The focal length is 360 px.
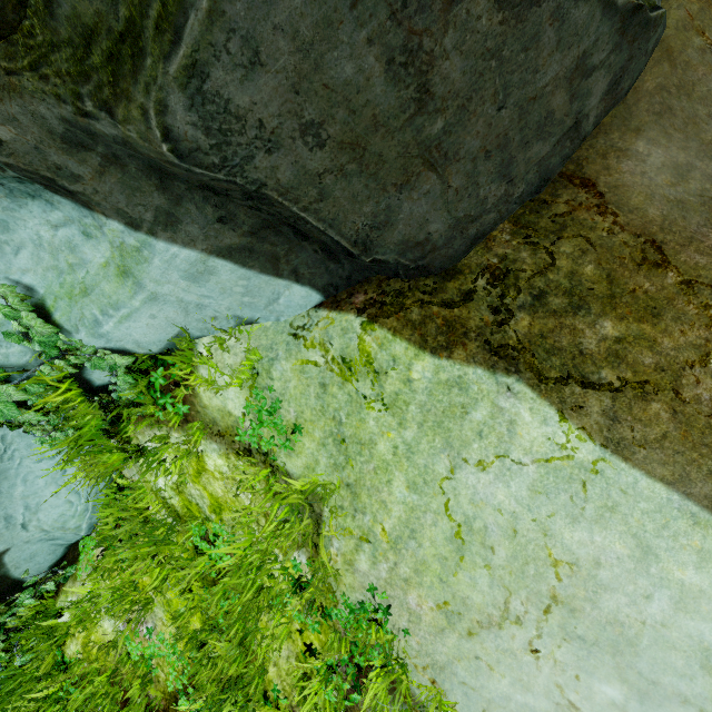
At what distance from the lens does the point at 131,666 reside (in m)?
3.99

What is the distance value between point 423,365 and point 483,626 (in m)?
1.98

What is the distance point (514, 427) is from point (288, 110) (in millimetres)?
2420

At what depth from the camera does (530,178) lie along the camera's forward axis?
2.43 metres

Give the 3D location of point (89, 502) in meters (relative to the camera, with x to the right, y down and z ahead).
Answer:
(-3.40, 1.87, 4.54)

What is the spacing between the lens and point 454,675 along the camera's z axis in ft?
8.93

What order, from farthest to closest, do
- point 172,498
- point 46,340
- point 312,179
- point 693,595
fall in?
point 172,498 > point 46,340 > point 693,595 > point 312,179

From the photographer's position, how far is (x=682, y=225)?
8.87 ft

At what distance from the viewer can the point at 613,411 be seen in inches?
98.9

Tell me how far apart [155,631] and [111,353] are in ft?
11.1

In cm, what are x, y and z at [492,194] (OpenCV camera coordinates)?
(92, -109, 241)

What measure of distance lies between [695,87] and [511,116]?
6.94 feet

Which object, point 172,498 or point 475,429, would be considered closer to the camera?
point 475,429

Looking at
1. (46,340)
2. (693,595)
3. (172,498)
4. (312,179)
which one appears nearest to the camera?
(312,179)

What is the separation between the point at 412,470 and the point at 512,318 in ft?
4.52

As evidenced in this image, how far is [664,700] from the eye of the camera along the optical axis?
7.40 ft

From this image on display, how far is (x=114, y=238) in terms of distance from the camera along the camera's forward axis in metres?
2.45

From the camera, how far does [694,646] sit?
2227 mm

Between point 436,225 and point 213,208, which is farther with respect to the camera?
point 436,225

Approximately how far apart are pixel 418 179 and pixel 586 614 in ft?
10.1

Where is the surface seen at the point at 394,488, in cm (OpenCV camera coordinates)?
(30, 105, 282)

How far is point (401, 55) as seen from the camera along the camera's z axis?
158cm

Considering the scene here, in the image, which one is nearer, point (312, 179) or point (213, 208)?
point (312, 179)
